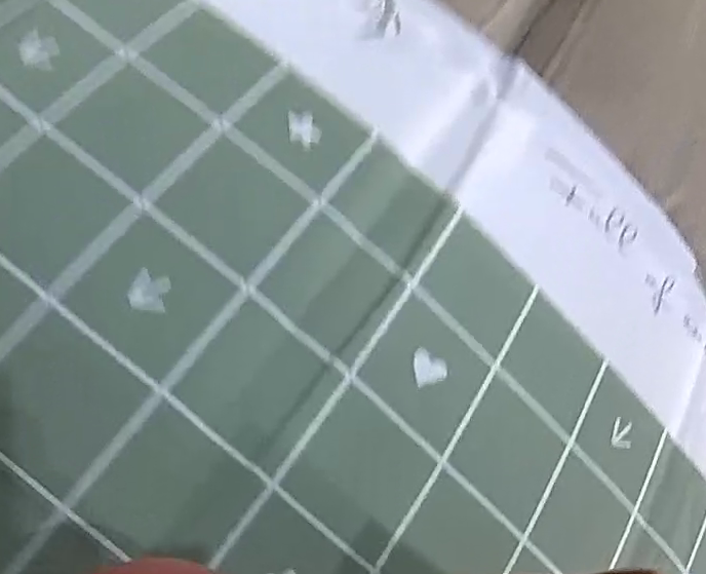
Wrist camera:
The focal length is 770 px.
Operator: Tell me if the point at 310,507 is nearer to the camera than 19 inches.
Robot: yes
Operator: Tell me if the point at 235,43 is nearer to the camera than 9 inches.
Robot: no
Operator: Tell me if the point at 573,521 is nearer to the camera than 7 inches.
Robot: no
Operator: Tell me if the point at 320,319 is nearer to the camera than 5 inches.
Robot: no
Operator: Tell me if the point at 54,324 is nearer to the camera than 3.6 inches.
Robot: no
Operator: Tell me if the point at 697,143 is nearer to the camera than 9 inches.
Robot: no
